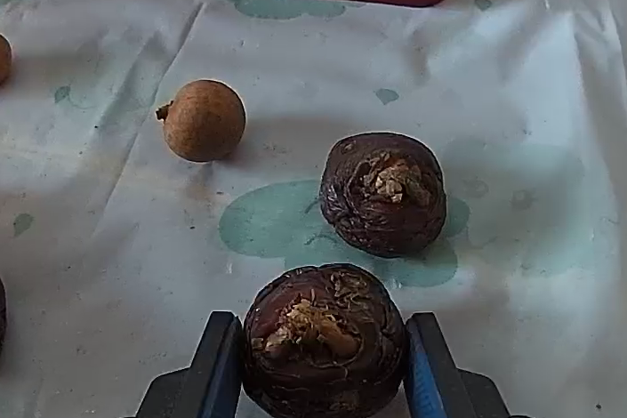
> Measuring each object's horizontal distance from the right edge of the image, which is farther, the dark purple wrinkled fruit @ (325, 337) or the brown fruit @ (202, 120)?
The brown fruit
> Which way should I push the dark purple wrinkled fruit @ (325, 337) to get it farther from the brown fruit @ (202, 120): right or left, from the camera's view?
Right
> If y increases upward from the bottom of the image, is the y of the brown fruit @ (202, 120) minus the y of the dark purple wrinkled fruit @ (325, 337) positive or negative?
Positive
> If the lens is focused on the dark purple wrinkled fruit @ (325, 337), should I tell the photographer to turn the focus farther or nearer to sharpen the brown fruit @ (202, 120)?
Farther
